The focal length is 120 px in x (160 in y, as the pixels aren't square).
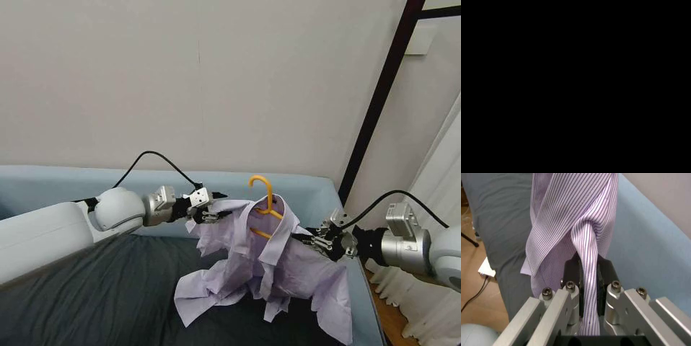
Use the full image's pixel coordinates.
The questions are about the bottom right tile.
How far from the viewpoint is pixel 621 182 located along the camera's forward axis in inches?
24.28

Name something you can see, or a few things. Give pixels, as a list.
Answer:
- shirt (565, 220)

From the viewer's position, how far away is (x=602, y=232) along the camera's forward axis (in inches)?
5.07

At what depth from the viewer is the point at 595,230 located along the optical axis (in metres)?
0.126

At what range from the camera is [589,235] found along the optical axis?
0.388 ft

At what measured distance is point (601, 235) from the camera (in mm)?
131

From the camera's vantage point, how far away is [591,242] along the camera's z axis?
0.117 m

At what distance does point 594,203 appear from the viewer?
0.395ft

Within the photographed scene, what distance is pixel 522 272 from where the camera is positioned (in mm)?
547
